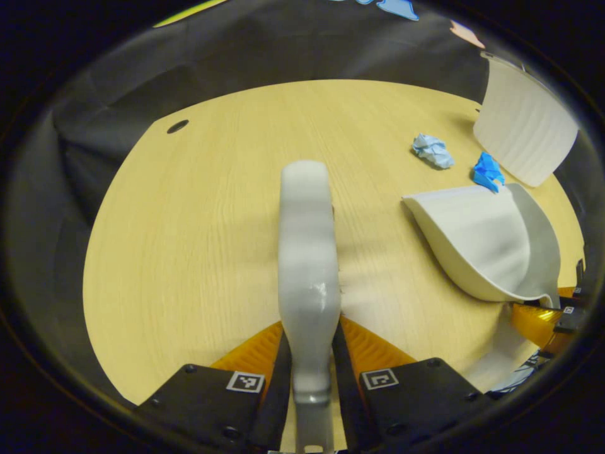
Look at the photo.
Input: Tell which is farther away: the worktop at (207,221) or the spot at pixel (351,282).
Output: Between the worktop at (207,221) and the spot at pixel (351,282), the greater distance from the camera belongs to the worktop at (207,221).
Input: Compare the depth of the spot at pixel (207,126) and the spot at pixel (404,210). Which is farther?
Output: In terms of distance to the camera, between the spot at pixel (207,126) and the spot at pixel (404,210) the larger belongs to the spot at pixel (207,126).
Input: Tell me the distance from the camera to the spot at pixel (453,255).
Output: The spot at pixel (453,255) is at a depth of 12.9 cm.
Input: camera-to-spot at pixel (446,321) minus camera-to-spot at pixel (375,340)?
Output: The offset in depth of the spot at pixel (446,321) relative to the spot at pixel (375,340) is 3.1 cm.
